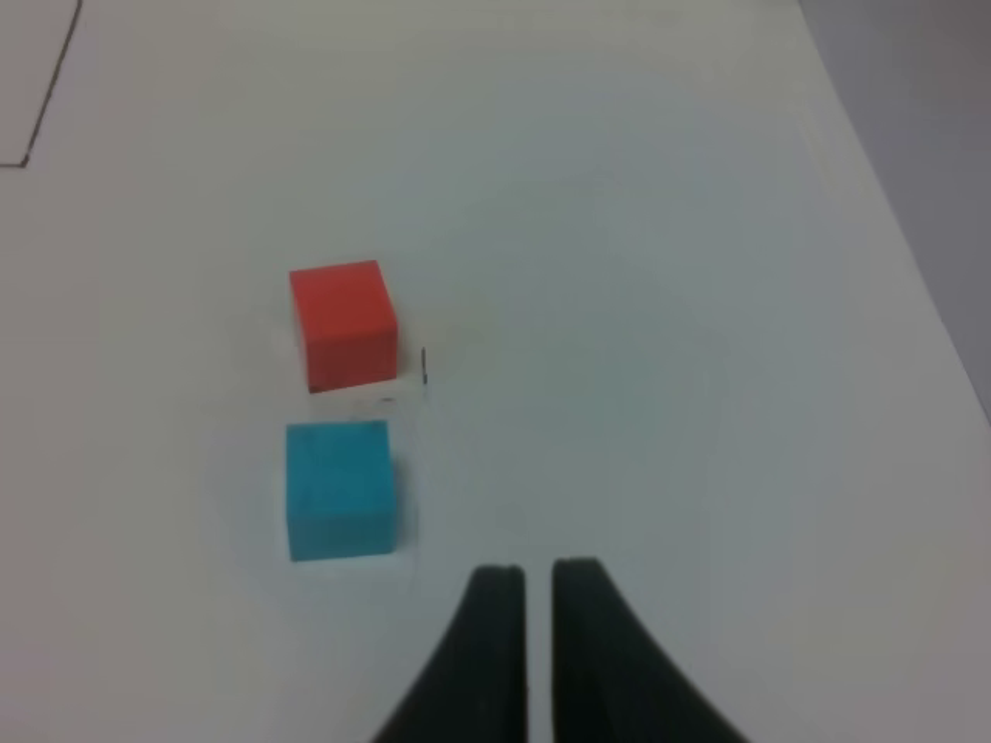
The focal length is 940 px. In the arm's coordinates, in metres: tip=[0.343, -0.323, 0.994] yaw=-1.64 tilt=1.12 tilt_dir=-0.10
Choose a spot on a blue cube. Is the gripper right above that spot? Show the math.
Blue cube: at (342, 510)
Where the gripper would land: below the picture
Offset right in the picture: about -0.039 m
Offset up in the picture: about 0.140 m
Picture right, in the arm's axes = (cos(yaw), sin(yaw)) = (cos(-1.64), sin(-1.64)) = (-0.069, -0.998)
Picture up, in the arm's axes = (-sin(yaw), cos(yaw)) = (0.998, -0.069)
Move = offset right * picture right + offset up * picture up = -0.039 * (-0.069, -0.998) + 0.140 * (0.998, -0.069) = (0.142, 0.029) m
Goal = tip + move = (0.343, -0.323) + (0.142, 0.029) = (0.485, -0.294) m
Distance to move = sqrt(0.142^2 + 0.029^2) = 0.145 m
Lined up (within 0.02 m)? 0.145 >= 0.02, so no
